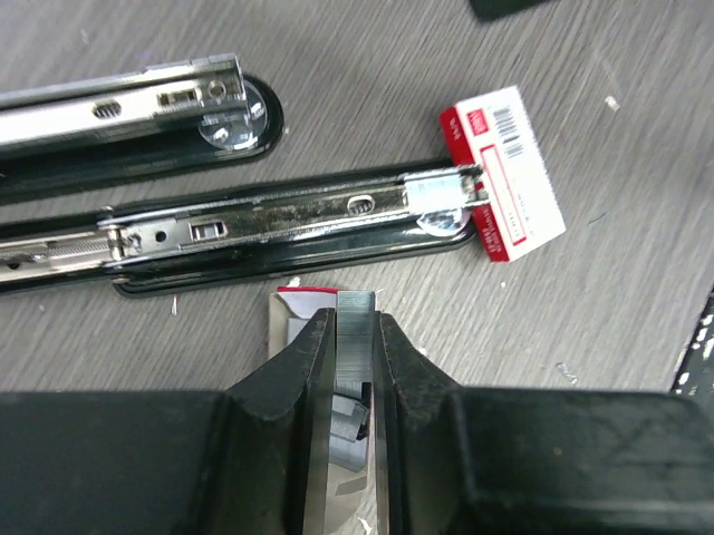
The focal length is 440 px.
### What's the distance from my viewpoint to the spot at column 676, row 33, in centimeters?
That's 22.9 cm.

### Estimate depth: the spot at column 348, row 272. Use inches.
Looks like 7.5 in.

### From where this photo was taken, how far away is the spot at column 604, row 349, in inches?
8.4 in, roughly.

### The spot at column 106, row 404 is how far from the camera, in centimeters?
The depth is 3.4 cm.

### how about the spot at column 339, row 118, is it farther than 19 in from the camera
no

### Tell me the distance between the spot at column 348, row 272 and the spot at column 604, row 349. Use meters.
I get 0.133 m.

